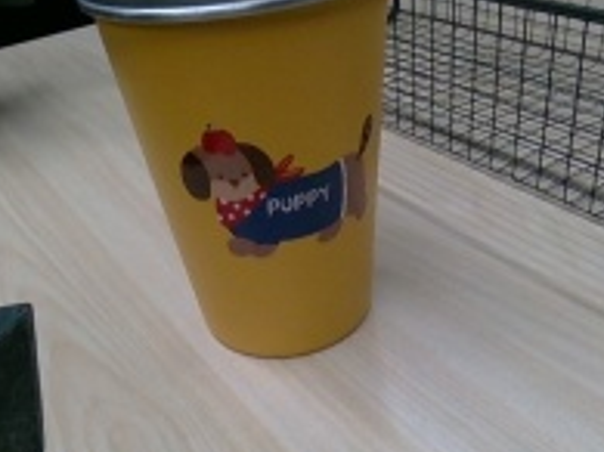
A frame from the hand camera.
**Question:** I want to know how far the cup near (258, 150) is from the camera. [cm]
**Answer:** I'd estimate 17.1 centimeters.

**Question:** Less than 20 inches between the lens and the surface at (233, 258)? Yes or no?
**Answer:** yes

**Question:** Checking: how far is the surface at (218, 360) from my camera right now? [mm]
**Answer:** I'd say 217 millimeters.

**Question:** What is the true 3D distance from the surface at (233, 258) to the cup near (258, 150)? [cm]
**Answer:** Around 3.6 centimeters.

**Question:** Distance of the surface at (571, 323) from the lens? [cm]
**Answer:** 21.6 centimeters.

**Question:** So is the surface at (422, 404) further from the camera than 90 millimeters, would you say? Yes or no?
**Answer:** yes

